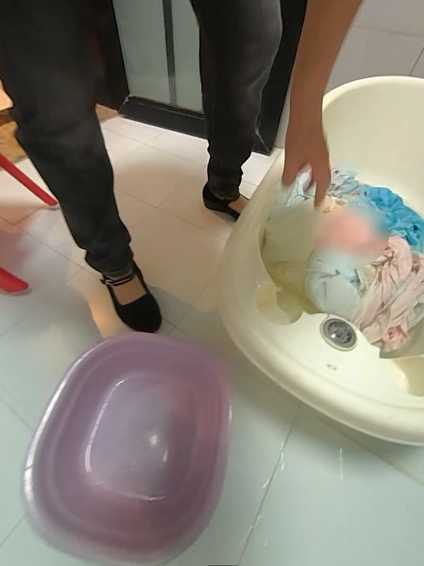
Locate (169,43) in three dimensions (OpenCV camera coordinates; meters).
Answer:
(-0.155, -0.865, 0.882)

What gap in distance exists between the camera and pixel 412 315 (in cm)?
48.0

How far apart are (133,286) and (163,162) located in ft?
1.812

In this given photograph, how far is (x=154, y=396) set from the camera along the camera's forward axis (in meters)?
0.483

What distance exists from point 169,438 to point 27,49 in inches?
22.36

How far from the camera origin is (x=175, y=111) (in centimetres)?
102.3

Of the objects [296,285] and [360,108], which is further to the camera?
[360,108]

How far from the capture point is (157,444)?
1.431ft

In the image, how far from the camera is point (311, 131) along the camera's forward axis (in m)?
0.343

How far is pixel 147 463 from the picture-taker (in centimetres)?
41.6

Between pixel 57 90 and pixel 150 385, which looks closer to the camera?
pixel 57 90

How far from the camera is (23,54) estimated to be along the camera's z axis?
25.8 centimetres

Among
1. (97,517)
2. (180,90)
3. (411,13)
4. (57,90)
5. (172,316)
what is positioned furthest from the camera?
(180,90)

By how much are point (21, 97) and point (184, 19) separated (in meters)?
0.864

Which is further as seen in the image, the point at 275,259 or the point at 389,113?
the point at 389,113

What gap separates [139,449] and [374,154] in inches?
40.10

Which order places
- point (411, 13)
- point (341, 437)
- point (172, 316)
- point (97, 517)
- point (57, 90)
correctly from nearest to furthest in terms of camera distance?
point (57, 90), point (97, 517), point (341, 437), point (172, 316), point (411, 13)

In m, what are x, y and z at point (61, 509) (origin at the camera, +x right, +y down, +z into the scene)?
(-0.197, 0.295, 0.326)

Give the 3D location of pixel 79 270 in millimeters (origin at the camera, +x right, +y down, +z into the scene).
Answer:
(-342, -32, 633)

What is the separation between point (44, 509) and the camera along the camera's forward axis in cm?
31.5

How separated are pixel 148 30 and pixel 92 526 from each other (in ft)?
4.375

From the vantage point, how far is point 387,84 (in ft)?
2.470

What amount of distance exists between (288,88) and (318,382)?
969mm
